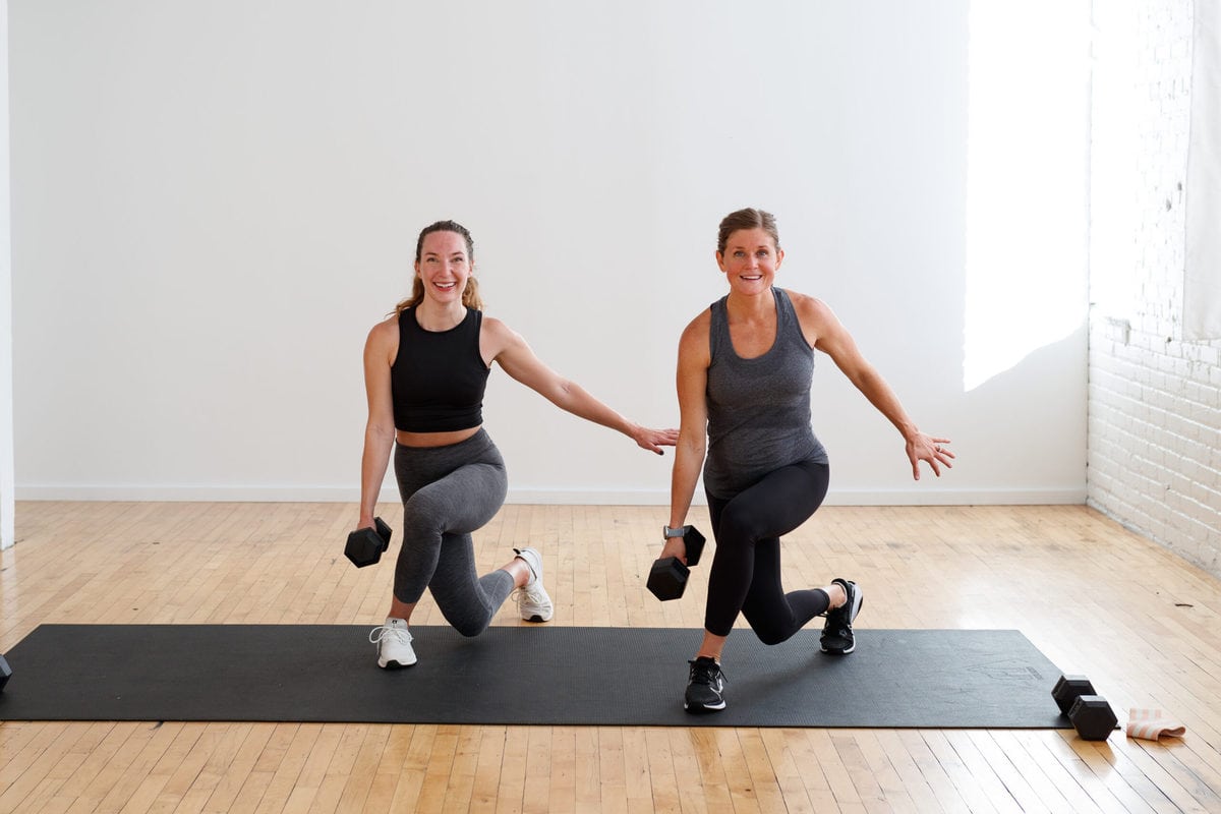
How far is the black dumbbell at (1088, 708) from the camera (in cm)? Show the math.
Edges: (1060, 676), (1107, 738)
Actual size ≈ 19.1 cm
Size in the image = √((1107 - 1060)² + (738 - 676)²) = 78 px
Focal length ≈ 1340 px
Depth = focal length × actual size / size in the image = 1340 × 19.1 / 78 = 328.1 cm
